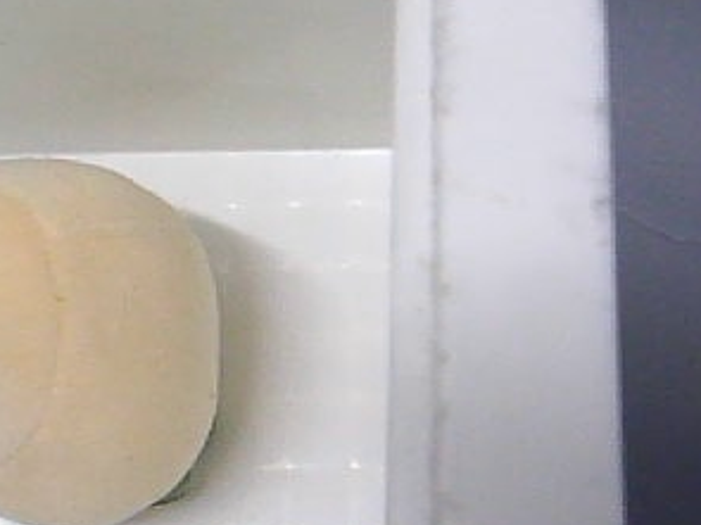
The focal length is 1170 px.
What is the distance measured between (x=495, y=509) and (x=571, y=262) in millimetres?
20

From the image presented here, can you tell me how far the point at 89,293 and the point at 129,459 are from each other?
0.127 feet

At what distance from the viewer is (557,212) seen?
0.296 feet

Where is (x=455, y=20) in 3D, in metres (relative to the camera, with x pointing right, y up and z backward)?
(0.008, 0.019, -0.095)

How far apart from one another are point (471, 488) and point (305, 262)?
0.800 ft

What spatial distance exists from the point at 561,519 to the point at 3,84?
25.1 centimetres

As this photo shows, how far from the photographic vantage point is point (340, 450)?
30.9 cm

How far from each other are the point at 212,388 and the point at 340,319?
46mm

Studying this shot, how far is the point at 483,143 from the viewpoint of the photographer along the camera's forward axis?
0.09 m

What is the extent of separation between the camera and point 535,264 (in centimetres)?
8.9

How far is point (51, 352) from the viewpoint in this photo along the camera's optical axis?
25.6 centimetres

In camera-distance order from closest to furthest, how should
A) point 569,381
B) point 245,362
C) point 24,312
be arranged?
point 569,381 < point 24,312 < point 245,362

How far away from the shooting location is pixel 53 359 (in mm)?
256

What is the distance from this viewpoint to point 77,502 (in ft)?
0.89

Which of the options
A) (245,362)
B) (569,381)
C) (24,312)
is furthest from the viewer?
(245,362)

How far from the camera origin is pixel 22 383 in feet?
0.85

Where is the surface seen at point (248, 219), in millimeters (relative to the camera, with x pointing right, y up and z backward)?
(-28, 12, -330)

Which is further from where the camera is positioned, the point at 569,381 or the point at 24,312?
the point at 24,312

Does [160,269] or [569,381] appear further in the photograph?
[160,269]

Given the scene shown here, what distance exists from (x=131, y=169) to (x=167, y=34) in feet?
0.24

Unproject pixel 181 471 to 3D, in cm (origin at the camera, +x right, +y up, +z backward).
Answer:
(-4.0, -5.0, -28.5)

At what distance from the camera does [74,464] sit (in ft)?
0.86
